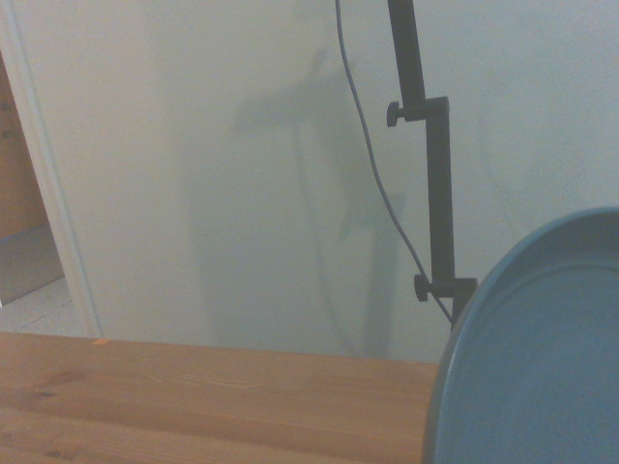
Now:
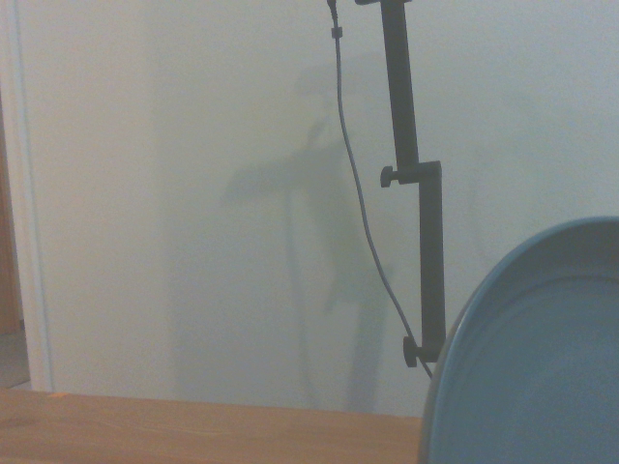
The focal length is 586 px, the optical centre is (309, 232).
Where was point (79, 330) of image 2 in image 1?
[111, 258]
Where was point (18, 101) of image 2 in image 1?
[14, 35]
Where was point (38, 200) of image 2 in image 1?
[50, 136]
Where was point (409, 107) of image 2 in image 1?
[413, 42]
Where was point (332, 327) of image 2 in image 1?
[347, 252]
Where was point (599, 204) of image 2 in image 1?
[610, 127]
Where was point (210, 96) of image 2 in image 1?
[207, 24]
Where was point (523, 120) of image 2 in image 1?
[534, 41]
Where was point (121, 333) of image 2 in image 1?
[150, 261]
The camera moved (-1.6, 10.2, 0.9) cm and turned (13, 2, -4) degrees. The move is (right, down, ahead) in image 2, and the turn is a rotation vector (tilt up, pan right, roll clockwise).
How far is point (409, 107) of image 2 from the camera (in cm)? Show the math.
Same point in image 1: (413, 42)
Lens distortion: small
With the camera's turn undone = (413, 42) rotated by (-13, -2, 4) degrees = (396, 188)
Parallax in y = 188 − 107 = 81 px
Pixels from centre = 188 − 232 = -44 px
Depth = (focal length × move down − pixels from centre × move ahead) ÷ parallax = (586 × 10.2 − (-44) × 0.9) ÷ 81 = (5977.2 − (-39.6)) ÷ 81 = 6016.8 ÷ 81 = 74.3 cm
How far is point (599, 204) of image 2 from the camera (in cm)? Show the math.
Same point in image 1: (610, 127)
Lens distortion: small
With the camera's turn undone = (610, 127) rotated by (-13, -2, 4) degrees = (583, 282)
Parallax in y = 282 − 204 = 78 px
Pixels from centre = 282 − 232 = 50 px
Depth = (focal length × move down − pixels from centre × move ahead) ÷ parallax = (586 × 10.2 − 50 × 0.9) ÷ 78 = (5977.2 − 45) ÷ 78 = 5932.2 ÷ 78 = 76.1 cm
